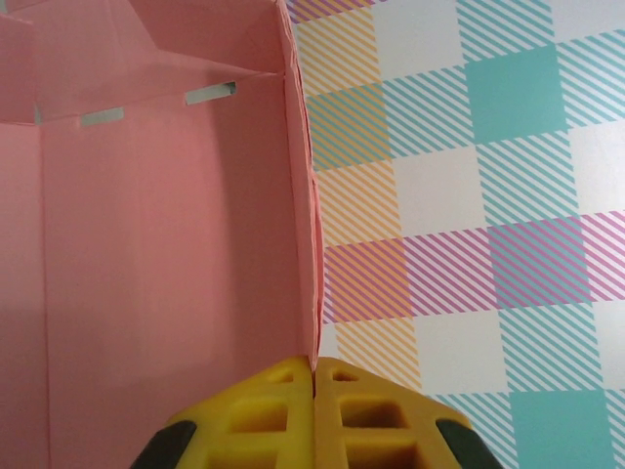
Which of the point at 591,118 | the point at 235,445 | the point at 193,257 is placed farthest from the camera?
the point at 591,118

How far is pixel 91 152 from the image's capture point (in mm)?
139

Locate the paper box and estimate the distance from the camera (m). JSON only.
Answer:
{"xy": [165, 255], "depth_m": 0.131}

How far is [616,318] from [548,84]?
0.24 m

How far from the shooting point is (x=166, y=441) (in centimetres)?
5.9

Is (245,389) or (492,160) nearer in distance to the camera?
(245,389)

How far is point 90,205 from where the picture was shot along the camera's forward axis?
13.9 centimetres

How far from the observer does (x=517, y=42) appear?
1.286 feet

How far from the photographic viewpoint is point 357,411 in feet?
0.23

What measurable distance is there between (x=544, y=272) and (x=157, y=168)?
0.40 m

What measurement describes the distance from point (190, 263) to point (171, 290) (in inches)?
0.48

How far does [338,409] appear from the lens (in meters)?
0.07

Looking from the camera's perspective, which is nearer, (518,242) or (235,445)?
(235,445)

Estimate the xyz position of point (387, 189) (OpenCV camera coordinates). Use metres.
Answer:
(0.088, -0.052, 0.424)

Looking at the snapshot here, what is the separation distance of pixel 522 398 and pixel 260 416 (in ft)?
1.38

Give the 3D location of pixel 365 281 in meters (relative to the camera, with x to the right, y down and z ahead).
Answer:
(0.065, 0.052, 0.430)

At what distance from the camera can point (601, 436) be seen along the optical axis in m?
0.38

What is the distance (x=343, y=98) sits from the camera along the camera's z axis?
1.419 feet
